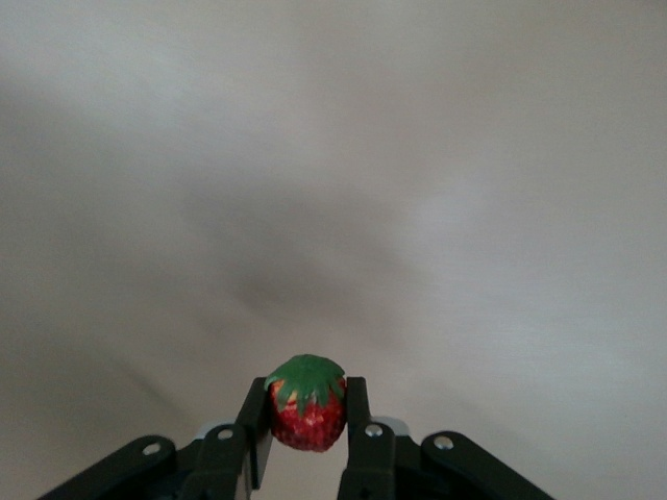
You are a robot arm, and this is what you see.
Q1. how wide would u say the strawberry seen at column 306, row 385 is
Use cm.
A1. Around 2.6 centimeters across.

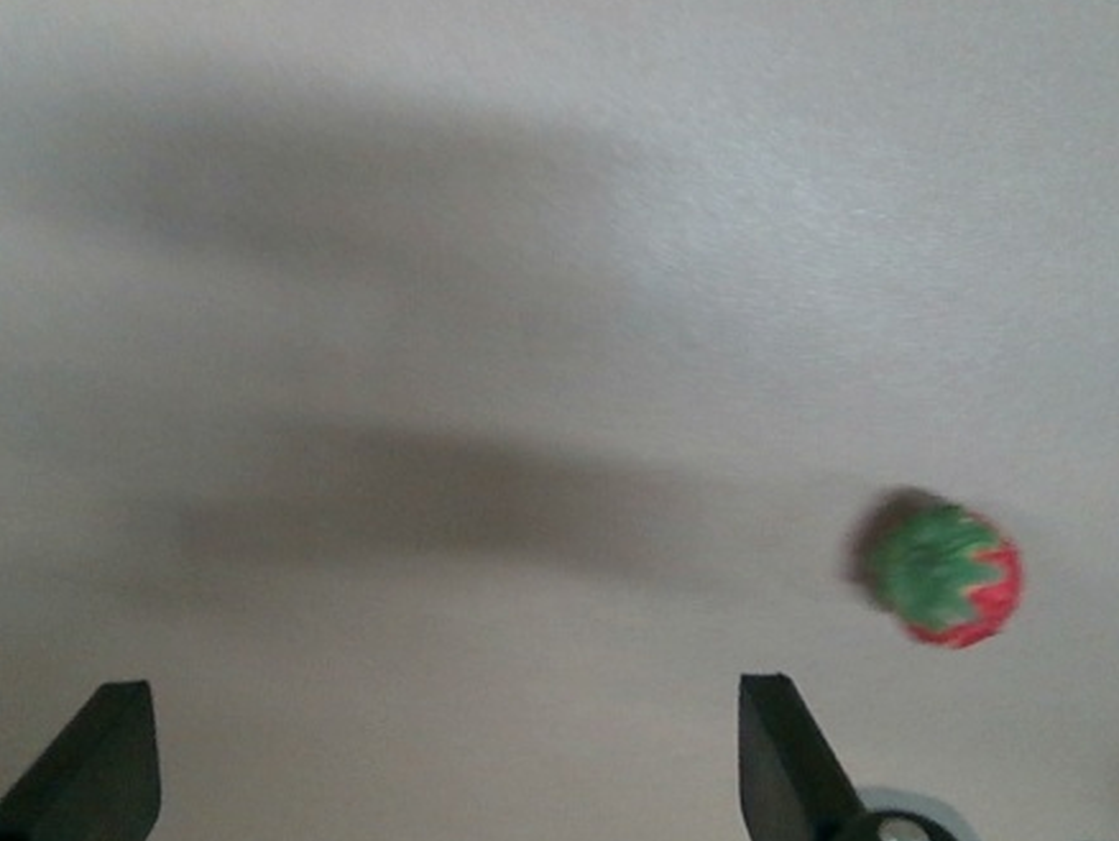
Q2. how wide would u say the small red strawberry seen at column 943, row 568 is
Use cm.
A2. Around 3.1 centimeters across.

